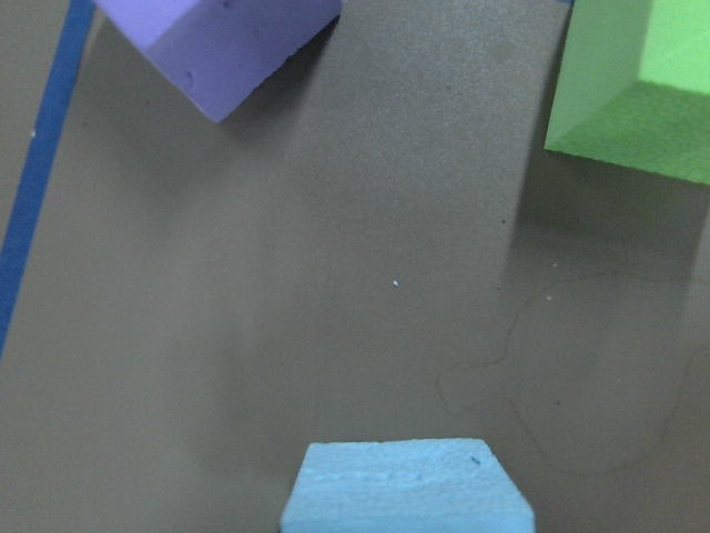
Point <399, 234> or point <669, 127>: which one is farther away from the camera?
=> point <399, 234>
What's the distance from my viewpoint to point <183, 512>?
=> about 6.9 in
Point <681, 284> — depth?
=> about 6.9 in
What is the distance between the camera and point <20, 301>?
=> about 7.0 in
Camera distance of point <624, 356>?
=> about 6.8 in
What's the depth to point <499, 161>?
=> about 6.9 in
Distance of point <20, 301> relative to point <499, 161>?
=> about 6.8 in
